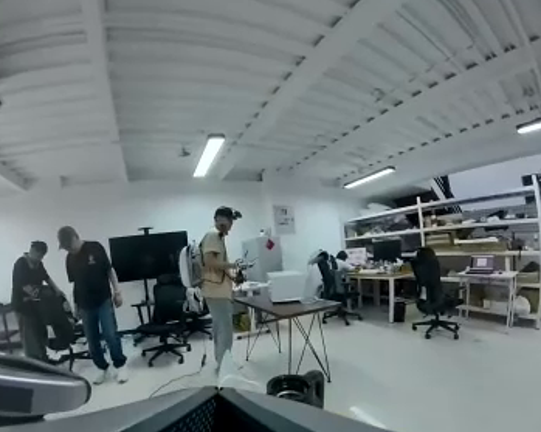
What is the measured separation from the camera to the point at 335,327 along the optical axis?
3.273 meters

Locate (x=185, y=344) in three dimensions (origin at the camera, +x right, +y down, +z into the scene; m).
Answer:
(-1.111, 1.685, 2.635)

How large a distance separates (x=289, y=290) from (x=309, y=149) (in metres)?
2.848

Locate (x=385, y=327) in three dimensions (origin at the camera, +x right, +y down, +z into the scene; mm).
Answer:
(1750, 1523, 3095)

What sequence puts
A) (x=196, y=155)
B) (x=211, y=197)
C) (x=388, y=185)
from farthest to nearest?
(x=388, y=185) → (x=211, y=197) → (x=196, y=155)

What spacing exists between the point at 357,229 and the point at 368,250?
0.917 m

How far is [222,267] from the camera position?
6.513ft

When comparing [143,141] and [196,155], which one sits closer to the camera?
[143,141]

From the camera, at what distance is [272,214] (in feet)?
15.391

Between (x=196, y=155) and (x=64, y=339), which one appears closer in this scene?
(x=64, y=339)

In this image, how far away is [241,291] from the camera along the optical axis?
126.84 inches

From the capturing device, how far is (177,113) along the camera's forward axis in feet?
8.709

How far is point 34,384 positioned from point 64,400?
1.15 inches

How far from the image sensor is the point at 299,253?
479.5cm

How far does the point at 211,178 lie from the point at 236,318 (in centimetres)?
261.1

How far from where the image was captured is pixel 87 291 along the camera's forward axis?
5.938ft

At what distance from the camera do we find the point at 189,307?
2996 millimetres

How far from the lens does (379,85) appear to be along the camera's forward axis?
2.587 meters

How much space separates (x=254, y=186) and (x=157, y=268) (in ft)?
8.191

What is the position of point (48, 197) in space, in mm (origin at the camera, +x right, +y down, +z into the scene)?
(-3733, -585, 3062)

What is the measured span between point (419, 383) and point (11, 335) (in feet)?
18.172

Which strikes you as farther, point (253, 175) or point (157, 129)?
point (253, 175)

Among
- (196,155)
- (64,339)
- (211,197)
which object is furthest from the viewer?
(211,197)
